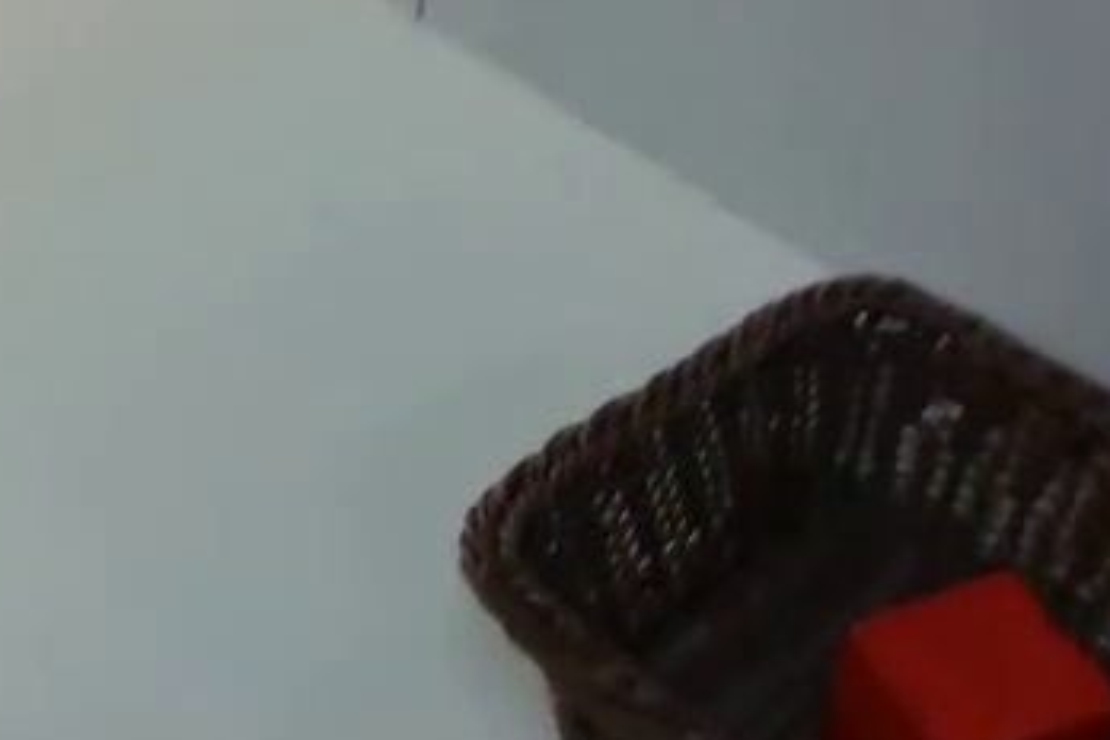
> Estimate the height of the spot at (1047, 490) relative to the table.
It's 4.6 cm up.
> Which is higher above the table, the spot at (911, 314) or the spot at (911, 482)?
It's the spot at (911, 314).
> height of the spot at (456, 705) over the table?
Its height is 0.0 cm.
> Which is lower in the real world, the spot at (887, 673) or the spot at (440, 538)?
It's the spot at (440, 538).
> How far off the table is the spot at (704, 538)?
It's 2.6 cm up.
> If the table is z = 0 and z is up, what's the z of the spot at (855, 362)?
It's 5.7 cm up.
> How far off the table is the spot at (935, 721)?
Its height is 6.9 cm.
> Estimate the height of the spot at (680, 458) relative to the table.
It's 5.5 cm up.
